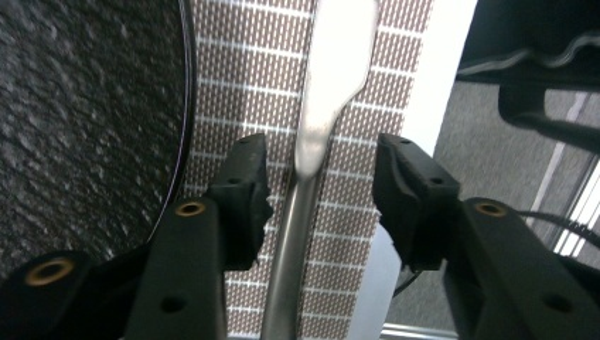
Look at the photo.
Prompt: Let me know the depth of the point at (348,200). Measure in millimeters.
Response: About 124 mm from the camera.

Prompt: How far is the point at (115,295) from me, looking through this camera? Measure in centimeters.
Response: Looks like 6.4 cm.

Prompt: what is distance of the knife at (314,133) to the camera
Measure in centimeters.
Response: Its depth is about 11.3 cm.

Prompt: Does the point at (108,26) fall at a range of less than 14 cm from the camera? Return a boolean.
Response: true

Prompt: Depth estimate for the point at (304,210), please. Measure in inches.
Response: I'd estimate 4.8 in.

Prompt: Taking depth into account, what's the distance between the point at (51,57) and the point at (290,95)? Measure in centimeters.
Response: Close to 7.6 cm.

